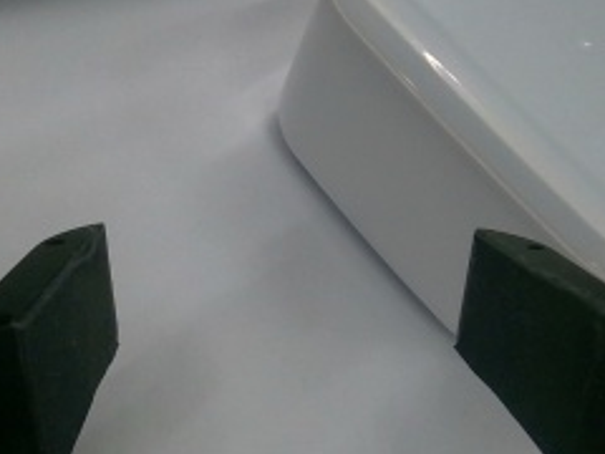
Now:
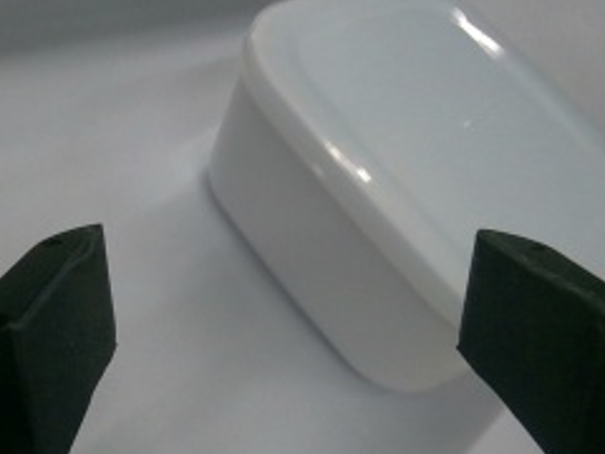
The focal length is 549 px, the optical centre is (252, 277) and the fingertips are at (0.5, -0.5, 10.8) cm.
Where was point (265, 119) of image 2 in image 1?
[355, 37]
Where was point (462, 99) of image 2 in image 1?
[579, 16]
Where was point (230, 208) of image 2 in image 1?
[302, 156]
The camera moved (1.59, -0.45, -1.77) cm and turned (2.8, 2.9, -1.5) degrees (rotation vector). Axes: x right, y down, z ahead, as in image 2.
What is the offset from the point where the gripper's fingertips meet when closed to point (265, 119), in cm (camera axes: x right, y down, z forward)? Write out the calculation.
Same point in image 1: (355, 37)
Lens distortion: small
With the camera's turn undone = (355, 37) rotated by (-2.8, -2.9, 1.5) degrees = (330, 72)
Disparity in x = 330 - 265 = 65 px
Pixels from centre = 330 - 252 = 78 px
Depth = (focal length * move right - pixels from centre * move ahead) / disparity = (549 * 1.59 - 78 * (-1.77)) / 65 = (872.91 - (-138.06)) / 65 = 1010.97 / 65 = 15.6 cm
Right of the camera = (x - centre x) * depth / focal length = (265 - 252) * 15.6 / 549 = 0.4 cm
Down from the camera = (y - centre y) * depth / focal length = (119 - 277) * 15.6 / 549 = -4.5 cm
From the fingertips = (right, down, depth) - fingertips = (0.4, -4.5, 15.6) - (0.5, -0.5, 10.8) = (-0.1, -4.0, 4.8) cm
Between the fingers? no
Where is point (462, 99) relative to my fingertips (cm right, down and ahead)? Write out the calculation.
Same point in image 1: (579, 16)
Lens distortion: small
With the camera's turn undone = (579, 16) rotated by (-2.8, -2.9, 1.5) degrees = (542, 63)
Disparity in x = 542 - 462 = 80 px
Pixels from centre = 542 - 252 = 290 px
Depth = (focal length * move right - pixels from centre * move ahead) / disparity = (549 * 1.59 - 290 * (-1.77)) / 80 = (872.91 - (-513.3)) / 80 = 1386.21 / 80 = 17.3 cm
Right of the camera = (x - centre x) * depth / focal length = (462 - 252) * 17.3 / 549 = 6.6 cm
Down from the camera = (y - centre y) * depth / focal length = (99 - 277) * 17.3 / 549 = -5.6 cm
From the fingertips = (right, down, depth) - fingertips = (6.6, -5.6, 17.3) - (0.5, -0.5, 10.8) = (6.1, -5.1, 6.5) cm
Between the fingers? no
